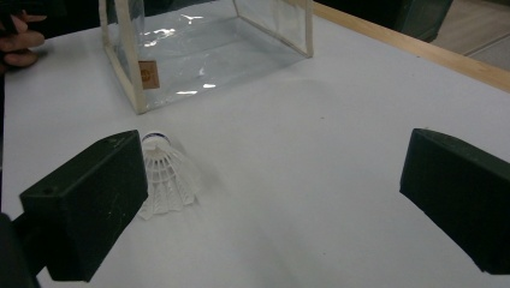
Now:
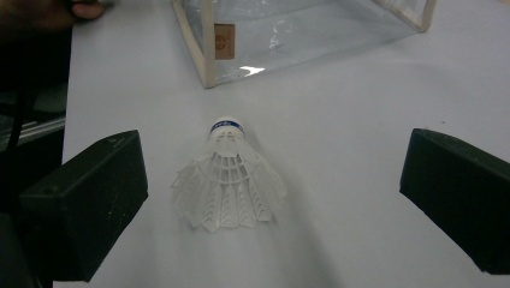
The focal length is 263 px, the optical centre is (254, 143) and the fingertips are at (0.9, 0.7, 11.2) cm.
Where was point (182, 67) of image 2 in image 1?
[116, 100]
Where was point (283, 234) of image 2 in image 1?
[204, 211]
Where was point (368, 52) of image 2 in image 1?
[269, 74]
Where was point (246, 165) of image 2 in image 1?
[172, 166]
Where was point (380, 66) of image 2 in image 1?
[278, 84]
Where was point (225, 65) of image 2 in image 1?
[153, 94]
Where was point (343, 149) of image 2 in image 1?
[251, 146]
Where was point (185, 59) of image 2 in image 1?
[119, 93]
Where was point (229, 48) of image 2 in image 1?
[153, 79]
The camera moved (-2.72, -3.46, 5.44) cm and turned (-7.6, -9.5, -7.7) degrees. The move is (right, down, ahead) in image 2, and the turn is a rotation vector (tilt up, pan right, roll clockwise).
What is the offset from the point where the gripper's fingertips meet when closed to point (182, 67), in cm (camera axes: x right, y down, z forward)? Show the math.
Same point in image 1: (116, 100)
Lens distortion: small, but the point shifts too little to triangulate reliably
Estimated depth ≈ 27.6 cm
Right of the camera = (x - centre x) × depth / focal length = (182 - 254) × 27.6 / 263 = -7.6 cm
Down from the camera = (y - centre y) × depth / focal length = (67 - 143) × 27.6 / 263 = -8.0 cm
Offset = (right, down, depth) - fingertips = (-7.6, -8.0, 27.6) - (0.9, 0.7, 11.2) = (-8.5, -8.7, 16.4) cm
Would closing now pinch that exact spot? no
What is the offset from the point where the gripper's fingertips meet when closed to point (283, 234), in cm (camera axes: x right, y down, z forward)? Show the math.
Same point in image 1: (204, 211)
Lens distortion: small
Without the rotation = (204, 211) rotated by (7.6, 9.5, 7.7) degrees = (243, 170)
Parallax in y = 170 - 234 = -64 px
Pixels from centre = 170 - 143 = 27 px
Depth = (focal length × move down - pixels from centre × move ahead) / parallax = (263 × (-3.46) - 27 × 5.44) / (-64) = (-909.98 - 146.88) / (-64) = -1056.86 / (-64) = 16.5 cm
Right of the camera = (x - centre x) × depth / focal length = (283 - 254) × 16.5 / 263 = 1.8 cm
Down from the camera = (y - centre y) × depth / focal length = (234 - 143) × 16.5 / 263 = 5.7 cm
Offset = (right, down, depth) - fingertips = (1.8, 5.7, 16.5) - (0.9, 0.7, 11.2) = (0.9, 5.0, 5.3) cm
Would closing now pinch that exact spot? no
